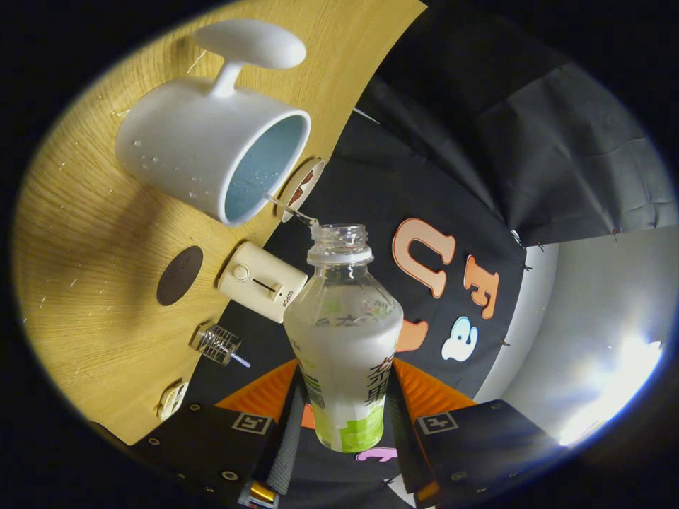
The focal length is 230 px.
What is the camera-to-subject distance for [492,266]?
1043 millimetres

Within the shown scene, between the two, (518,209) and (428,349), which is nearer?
(428,349)

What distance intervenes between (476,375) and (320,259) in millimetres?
1272

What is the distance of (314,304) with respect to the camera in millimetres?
96

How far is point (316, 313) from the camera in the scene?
93mm

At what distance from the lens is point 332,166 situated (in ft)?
2.733

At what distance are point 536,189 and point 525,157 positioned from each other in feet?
0.827

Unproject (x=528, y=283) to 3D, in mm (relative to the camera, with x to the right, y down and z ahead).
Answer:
(1373, 227, 1261)

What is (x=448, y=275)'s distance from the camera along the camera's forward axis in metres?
0.897

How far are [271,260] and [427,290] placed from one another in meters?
0.655

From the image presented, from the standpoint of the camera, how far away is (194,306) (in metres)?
0.309

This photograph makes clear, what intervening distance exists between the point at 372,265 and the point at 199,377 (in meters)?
0.718

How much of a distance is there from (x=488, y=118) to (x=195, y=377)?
1511 millimetres

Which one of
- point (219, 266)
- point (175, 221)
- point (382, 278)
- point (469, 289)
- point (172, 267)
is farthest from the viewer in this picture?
point (469, 289)

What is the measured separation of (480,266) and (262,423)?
3.891 ft

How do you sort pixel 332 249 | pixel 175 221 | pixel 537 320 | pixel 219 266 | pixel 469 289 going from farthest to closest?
pixel 537 320, pixel 469 289, pixel 219 266, pixel 175 221, pixel 332 249

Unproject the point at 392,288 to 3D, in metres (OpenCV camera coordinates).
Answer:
(0.182, 0.133, 0.781)

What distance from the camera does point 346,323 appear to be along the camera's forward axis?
3.49 inches

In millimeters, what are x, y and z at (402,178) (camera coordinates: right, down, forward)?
(269, -378, 925)

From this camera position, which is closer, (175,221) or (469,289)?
(175,221)

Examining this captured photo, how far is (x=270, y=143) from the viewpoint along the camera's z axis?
10.1 cm

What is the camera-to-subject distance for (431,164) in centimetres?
102.0

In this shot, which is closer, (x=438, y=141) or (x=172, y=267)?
(x=172, y=267)
